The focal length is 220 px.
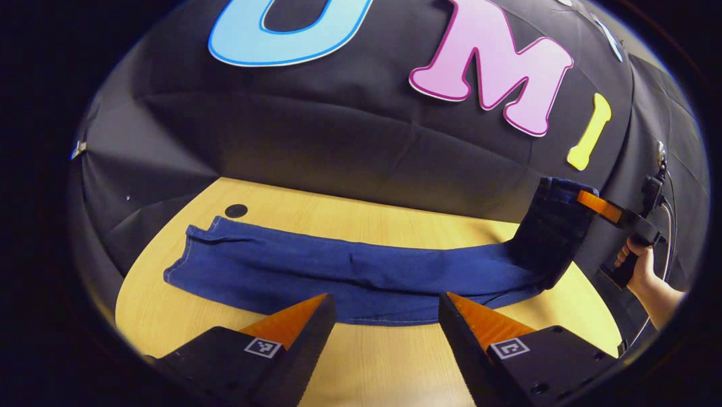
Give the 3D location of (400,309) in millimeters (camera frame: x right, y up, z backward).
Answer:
(55, -182, -283)

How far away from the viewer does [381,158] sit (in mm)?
418

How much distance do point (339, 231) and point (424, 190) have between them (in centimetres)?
22.2

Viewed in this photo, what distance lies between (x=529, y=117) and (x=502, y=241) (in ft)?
1.24

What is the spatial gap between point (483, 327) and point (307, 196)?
0.48m

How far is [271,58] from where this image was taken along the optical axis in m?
0.24

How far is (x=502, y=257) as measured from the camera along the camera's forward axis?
1.366 ft

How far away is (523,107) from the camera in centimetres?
28.5

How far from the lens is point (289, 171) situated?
1.544 feet

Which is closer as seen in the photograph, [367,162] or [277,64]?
[277,64]

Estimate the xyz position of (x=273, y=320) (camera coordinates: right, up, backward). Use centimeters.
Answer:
(-5.4, -7.7, -10.2)

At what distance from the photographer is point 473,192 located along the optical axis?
0.48m

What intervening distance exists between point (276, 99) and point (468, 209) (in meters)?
0.54

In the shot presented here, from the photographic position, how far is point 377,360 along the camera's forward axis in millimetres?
207

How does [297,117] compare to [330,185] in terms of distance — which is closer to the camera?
[297,117]

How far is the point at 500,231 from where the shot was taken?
523 mm

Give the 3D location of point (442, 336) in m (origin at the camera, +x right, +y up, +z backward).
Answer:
(0.111, -0.223, -0.243)

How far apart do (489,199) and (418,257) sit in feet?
0.93

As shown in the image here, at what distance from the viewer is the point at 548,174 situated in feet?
1.32

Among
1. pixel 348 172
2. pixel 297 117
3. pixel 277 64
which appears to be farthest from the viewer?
pixel 348 172

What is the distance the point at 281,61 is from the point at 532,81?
44.7cm

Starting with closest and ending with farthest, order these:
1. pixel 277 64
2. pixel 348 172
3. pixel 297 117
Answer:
pixel 277 64 < pixel 297 117 < pixel 348 172
